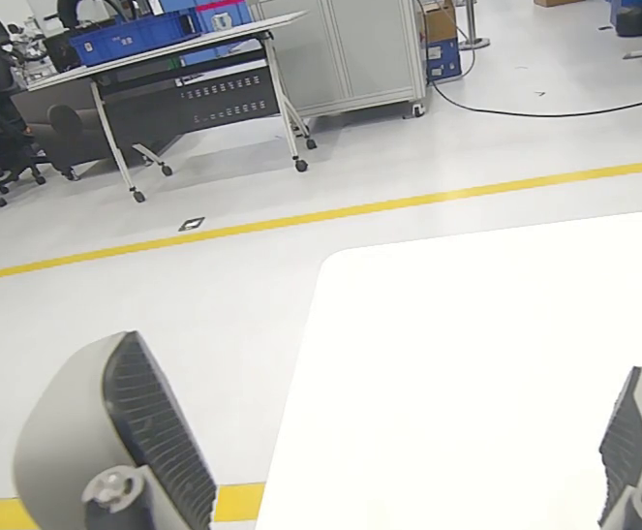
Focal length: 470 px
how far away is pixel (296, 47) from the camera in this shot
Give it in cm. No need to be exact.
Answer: 294 cm
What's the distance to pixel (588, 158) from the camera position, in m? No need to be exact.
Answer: 2.05 m
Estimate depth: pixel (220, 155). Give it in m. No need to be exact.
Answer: 3.36 m
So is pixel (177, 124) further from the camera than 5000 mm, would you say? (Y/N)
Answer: N
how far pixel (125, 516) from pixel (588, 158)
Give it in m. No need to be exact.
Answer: 2.40 m
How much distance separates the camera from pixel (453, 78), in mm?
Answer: 3532 mm
